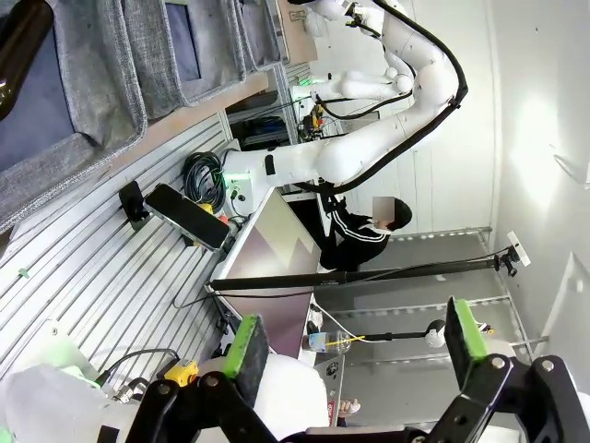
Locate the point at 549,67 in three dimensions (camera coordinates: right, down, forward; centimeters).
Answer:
(195.6, -121.6, 180.5)

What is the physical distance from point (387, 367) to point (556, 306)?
161.8 centimetres

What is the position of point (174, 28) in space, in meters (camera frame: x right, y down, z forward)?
(-0.212, -0.350, 0.491)

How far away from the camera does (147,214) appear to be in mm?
634

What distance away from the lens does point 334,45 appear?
291.0 cm

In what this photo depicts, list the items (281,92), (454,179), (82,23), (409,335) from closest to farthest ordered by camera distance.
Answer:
(82,23), (409,335), (281,92), (454,179)

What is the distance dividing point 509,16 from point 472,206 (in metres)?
2.128

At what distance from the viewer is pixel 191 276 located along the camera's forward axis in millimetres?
772

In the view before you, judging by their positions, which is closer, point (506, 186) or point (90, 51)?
point (90, 51)

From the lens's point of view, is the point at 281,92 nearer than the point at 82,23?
No

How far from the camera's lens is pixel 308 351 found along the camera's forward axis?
120.7cm

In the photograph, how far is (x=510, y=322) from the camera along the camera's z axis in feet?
9.237

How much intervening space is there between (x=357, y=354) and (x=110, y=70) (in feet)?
10.062

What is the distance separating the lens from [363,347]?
296.9 cm

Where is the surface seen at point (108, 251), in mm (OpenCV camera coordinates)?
(-328, 44, 524)

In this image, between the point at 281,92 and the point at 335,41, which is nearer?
the point at 281,92

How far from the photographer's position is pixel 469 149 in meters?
3.149

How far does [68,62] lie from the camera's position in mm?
285

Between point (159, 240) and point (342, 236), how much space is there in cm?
202.2

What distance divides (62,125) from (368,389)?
2.928 m

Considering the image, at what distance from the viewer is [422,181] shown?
3.442 metres

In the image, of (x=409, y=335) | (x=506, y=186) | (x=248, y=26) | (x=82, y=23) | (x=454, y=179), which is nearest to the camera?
(x=82, y=23)

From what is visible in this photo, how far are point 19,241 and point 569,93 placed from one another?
2857mm
